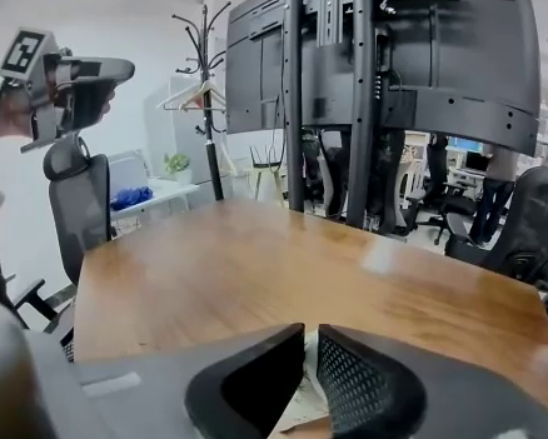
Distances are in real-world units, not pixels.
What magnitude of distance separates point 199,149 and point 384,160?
1.344 meters

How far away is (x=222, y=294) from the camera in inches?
11.32

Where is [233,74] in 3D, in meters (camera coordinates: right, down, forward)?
(-0.217, -0.681, 0.797)

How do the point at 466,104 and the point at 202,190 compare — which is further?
the point at 202,190

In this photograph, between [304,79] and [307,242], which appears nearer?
[307,242]

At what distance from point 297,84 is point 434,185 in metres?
1.955

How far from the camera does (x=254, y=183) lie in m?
2.148

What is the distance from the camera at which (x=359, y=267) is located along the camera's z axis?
0.302 meters

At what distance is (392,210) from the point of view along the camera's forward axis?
2.904ft

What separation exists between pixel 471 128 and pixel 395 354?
0.523 metres

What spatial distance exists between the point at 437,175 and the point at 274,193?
1.847 m

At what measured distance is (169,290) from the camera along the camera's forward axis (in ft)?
1.012

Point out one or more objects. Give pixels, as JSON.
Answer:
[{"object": "black screen stand", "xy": [378, 60]}, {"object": "white cup", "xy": [300, 397]}]

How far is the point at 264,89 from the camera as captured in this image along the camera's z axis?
0.689m

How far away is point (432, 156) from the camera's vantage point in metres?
1.508

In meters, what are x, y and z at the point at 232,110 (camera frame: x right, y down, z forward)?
(-0.214, -0.519, 0.864)

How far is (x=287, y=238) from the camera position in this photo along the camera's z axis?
0.428 m
